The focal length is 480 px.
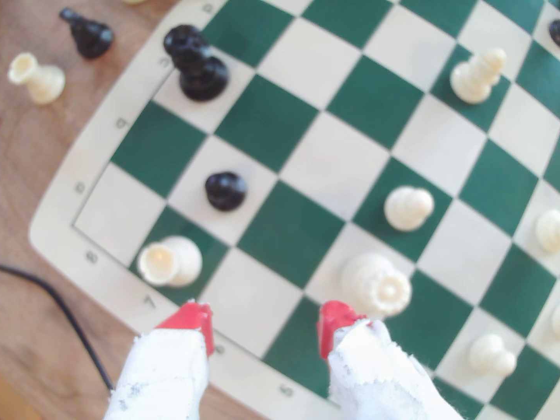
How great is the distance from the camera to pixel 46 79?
7.94 inches

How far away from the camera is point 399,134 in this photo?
8.31 inches

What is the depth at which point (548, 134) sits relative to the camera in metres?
0.21

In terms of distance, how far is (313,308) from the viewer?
0.688 ft

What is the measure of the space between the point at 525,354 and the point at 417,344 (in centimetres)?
6.4

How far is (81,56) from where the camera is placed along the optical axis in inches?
8.55

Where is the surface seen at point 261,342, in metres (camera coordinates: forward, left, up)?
(0.210, 0.008, -0.060)

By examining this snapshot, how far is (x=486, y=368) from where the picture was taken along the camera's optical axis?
19.9 cm

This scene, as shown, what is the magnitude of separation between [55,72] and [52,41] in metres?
0.03

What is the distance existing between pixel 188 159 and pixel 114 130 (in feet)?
0.13

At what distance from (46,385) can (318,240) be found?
16.3 cm

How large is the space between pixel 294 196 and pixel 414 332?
0.275 ft

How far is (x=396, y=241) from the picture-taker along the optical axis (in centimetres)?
21.0

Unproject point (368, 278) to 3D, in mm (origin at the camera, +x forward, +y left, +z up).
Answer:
(169, -32, -24)

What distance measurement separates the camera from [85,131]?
21.5 centimetres

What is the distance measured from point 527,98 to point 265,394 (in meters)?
0.20

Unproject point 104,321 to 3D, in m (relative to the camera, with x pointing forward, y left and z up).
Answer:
(0.212, 0.084, -0.053)

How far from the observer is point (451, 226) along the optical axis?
0.686ft
